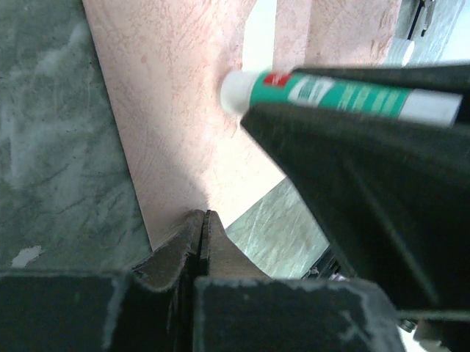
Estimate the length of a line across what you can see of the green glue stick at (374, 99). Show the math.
Real span ≈ 7.5 cm
Edge pixels: (220, 91), (459, 104)
Span in pixels = sqrt((459 - 220)^2 + (104 - 91)^2) = 239 px
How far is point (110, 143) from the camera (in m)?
0.10
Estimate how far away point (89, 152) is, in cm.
9.4
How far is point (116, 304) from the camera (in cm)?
3.3
